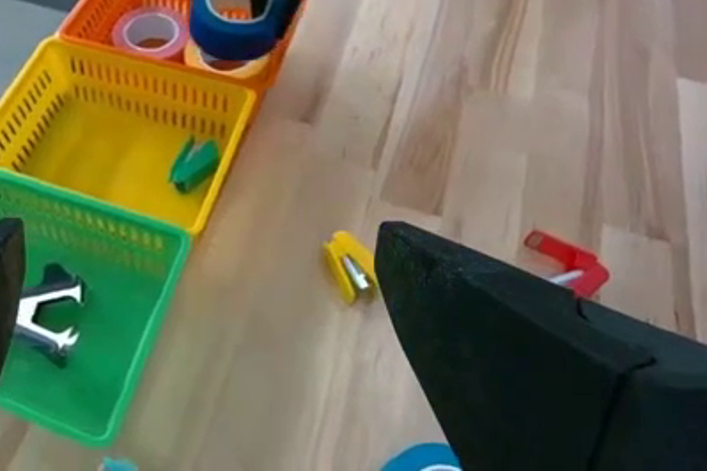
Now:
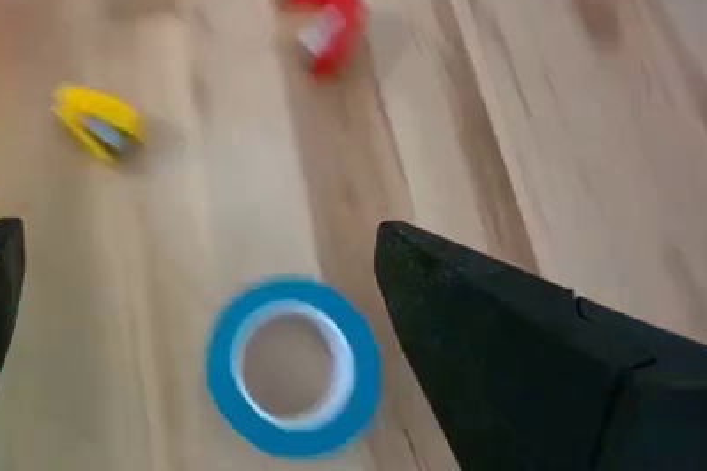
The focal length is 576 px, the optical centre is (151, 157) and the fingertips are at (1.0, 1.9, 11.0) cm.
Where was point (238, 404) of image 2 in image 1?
out of view
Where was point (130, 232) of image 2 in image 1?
[345, 355]
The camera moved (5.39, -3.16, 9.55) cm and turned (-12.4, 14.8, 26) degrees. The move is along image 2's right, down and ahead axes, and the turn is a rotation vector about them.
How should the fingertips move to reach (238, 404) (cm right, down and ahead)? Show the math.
Same point in image 1: out of view, so can't triangulate
Depth ~ 20.3 cm
Right of the camera = (x - centre x) * depth / focal length = (238 - 151) * 20.3 / 576 = 3.1 cm
Down from the camera = (y - centre y) * depth / focal length = (404 - 157) * 20.3 / 576 = 8.7 cm
Offset = (right, down, depth) - fingertips = (3.1, 8.7, 20.3) - (1.0, 1.9, 11.0) = (2.1, 6.8, 9.3) cm
Between the fingers? no
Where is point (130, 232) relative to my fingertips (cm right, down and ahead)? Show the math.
Same point in image 1: (345, 355)
Lens distortion: small
With the camera's turn undone = (345, 355) rotated by (12.4, -14.8, -26) degrees = (223, 157)
Parallax in x = 223 - 130 = 93 px
Pixels from centre = 223 - 151 = 72 px
Depth = (focal length * move right - pixels from centre * move ahead) / parallax = (576 * 5.39 - 72 * 9.55) / 93 = (3104.64 - 687.6) / 93 = 2417.04 / 93 = 26.0 cm
Right of the camera = (x - centre x) * depth / focal length = (130 - 151) * 26.0 / 576 = -0.9 cm
Down from the camera = (y - centre y) * depth / focal length = (232 - 157) * 26.0 / 576 = 3.4 cm
Offset = (right, down, depth) - fingertips = (-0.9, 3.4, 26.0) - (1.0, 1.9, 11.0) = (-1.9, 1.5, 15.0) cm
Between the fingers? no
